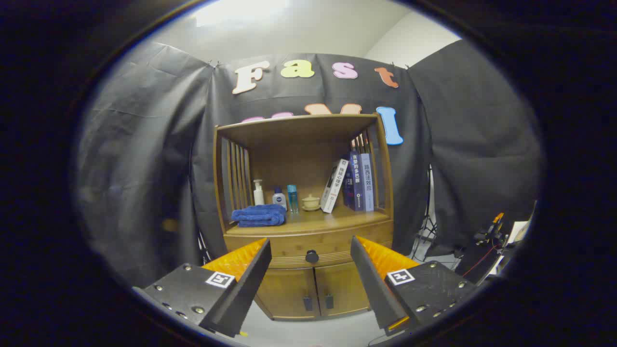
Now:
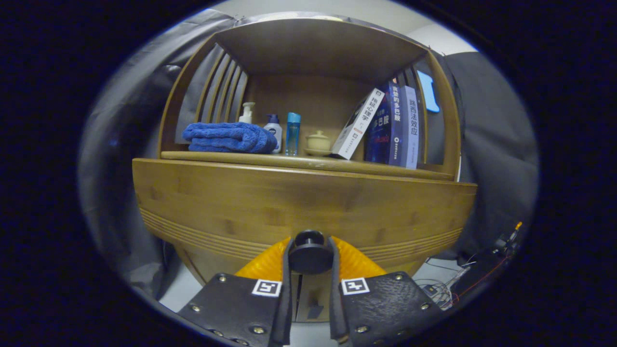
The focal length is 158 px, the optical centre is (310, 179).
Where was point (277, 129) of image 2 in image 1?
[282, 197]
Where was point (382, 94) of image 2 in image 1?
[346, 163]
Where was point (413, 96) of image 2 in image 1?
[367, 160]
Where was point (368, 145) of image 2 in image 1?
[344, 195]
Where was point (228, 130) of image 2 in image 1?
[263, 216]
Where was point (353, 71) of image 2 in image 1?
[324, 139]
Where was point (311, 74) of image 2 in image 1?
[294, 144]
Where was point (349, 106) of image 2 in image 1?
[327, 165]
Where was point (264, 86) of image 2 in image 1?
[261, 157]
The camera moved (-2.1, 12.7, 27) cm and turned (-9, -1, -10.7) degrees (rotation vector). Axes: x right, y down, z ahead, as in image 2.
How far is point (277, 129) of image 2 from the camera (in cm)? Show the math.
Same point in image 1: (282, 197)
Lens distortion: too large to triangulate
Depth by eye: about 45.9 cm
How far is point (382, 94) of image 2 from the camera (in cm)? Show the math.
Same point in image 1: (346, 163)
Lens distortion: too large to triangulate
Depth by eye: about 35.7 cm
